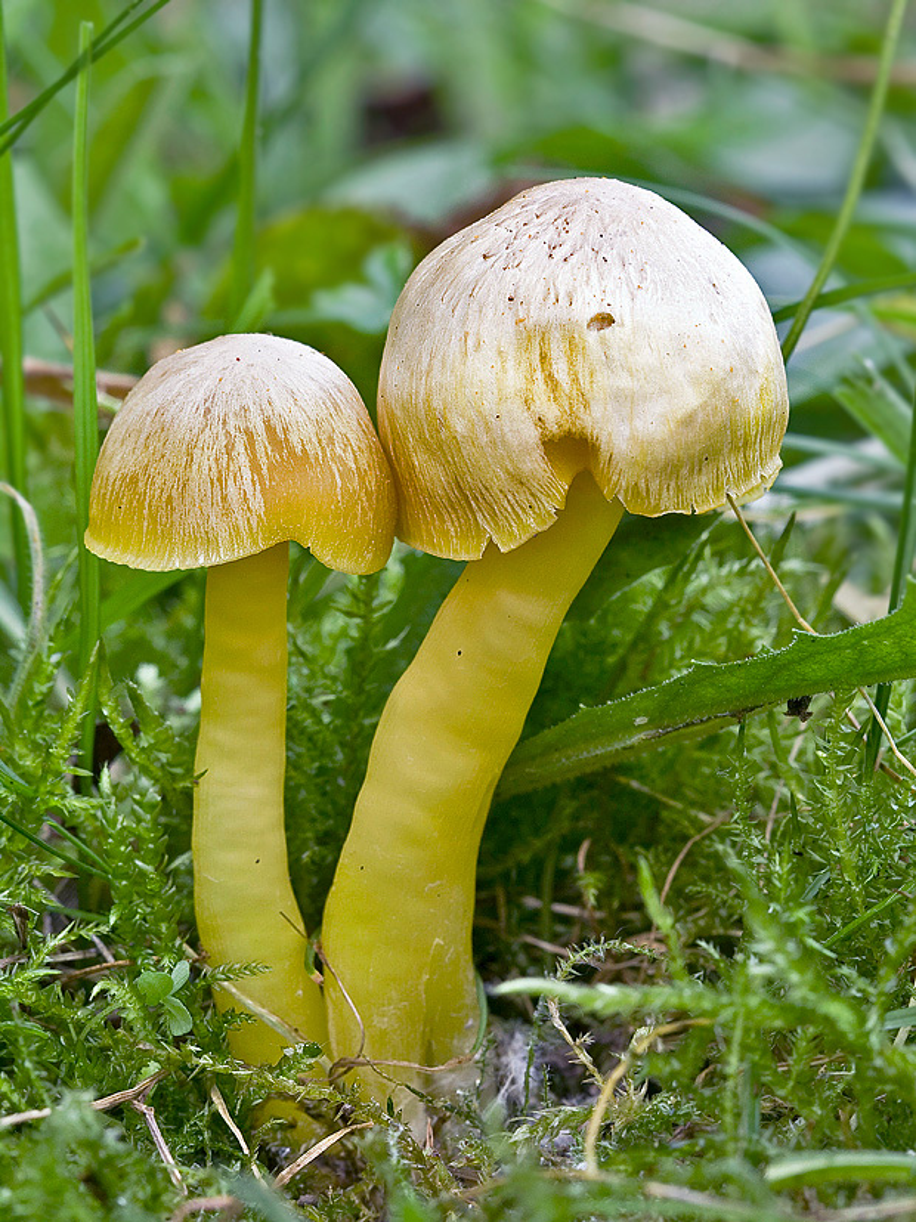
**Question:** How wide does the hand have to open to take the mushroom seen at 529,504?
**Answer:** 30mm

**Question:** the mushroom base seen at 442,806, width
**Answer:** 11mm

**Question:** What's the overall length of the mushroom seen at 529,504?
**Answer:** 80mm

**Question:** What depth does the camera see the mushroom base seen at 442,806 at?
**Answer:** 146mm

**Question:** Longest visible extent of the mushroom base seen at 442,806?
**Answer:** 60mm

